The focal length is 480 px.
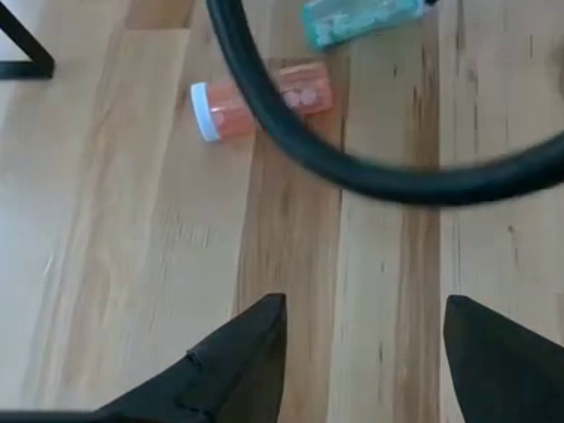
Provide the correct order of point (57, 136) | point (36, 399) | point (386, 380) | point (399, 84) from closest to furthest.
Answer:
point (386, 380) < point (36, 399) < point (399, 84) < point (57, 136)

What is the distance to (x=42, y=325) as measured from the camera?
8.68 inches

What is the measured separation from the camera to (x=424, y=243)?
0.205 metres

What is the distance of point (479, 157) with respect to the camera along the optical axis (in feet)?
0.705

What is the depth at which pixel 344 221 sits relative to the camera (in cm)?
21.5

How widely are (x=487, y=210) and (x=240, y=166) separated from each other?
0.378 ft

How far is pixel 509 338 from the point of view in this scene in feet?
0.254

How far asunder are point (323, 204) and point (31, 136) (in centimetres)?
15.4

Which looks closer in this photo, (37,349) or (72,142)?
(37,349)

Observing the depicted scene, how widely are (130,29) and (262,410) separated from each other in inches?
9.78

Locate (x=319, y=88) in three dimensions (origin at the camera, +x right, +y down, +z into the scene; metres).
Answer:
(0.018, -0.058, 0.231)

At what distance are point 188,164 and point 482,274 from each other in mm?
145

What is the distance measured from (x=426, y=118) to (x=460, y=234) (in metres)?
0.060

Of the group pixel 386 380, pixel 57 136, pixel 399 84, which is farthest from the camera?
pixel 57 136

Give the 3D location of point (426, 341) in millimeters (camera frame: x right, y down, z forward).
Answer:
(59, 53, 190)

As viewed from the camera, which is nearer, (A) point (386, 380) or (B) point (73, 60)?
(A) point (386, 380)

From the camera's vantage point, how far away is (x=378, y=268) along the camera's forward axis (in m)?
0.204

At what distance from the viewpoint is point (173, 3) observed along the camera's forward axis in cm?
27.7

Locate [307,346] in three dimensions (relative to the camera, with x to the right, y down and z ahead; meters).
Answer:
(0.011, 0.056, 0.198)

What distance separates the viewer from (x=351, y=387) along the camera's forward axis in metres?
0.189

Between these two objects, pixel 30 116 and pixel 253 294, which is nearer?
pixel 253 294

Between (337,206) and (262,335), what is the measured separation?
5.57 inches

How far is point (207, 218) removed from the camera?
8.91 inches
